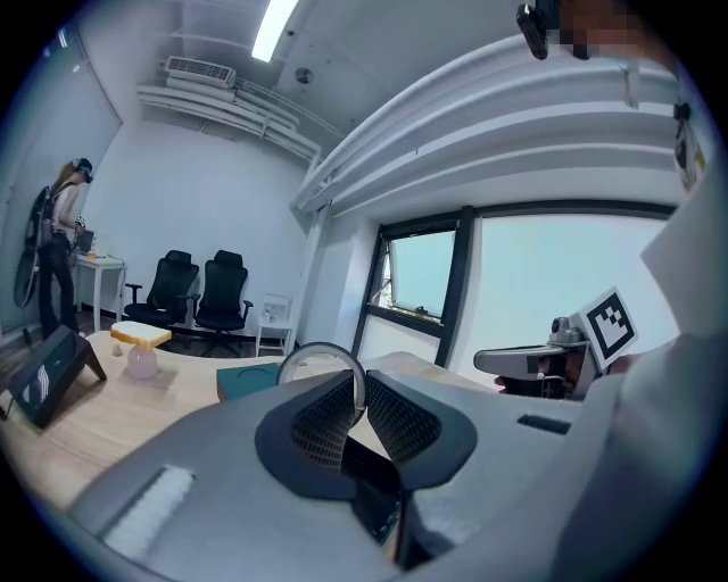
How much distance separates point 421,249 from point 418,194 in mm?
572

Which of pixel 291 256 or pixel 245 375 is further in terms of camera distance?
pixel 291 256

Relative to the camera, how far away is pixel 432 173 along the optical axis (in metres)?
1.078

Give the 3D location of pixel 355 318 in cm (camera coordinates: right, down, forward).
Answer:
(-8.6, 32.5, 178.5)

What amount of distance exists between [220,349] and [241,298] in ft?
2.339

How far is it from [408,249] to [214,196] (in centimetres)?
247.9

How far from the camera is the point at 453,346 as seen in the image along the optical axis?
3.501ft

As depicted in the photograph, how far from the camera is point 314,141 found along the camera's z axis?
78.15 inches

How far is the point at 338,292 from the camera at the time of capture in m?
1.745

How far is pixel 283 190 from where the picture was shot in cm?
217.7

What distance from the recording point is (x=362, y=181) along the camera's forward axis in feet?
5.171

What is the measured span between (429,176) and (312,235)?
5.039ft

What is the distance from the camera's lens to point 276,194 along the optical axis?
2.129 metres

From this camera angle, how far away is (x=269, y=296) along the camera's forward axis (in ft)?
7.161

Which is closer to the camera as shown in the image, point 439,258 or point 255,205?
point 439,258

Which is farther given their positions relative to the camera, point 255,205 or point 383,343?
point 255,205

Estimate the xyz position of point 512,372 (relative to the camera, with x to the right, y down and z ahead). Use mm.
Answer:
(164, 93, 142)

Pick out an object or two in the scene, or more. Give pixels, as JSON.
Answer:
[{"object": "thin silver ring", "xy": [321, 346]}]
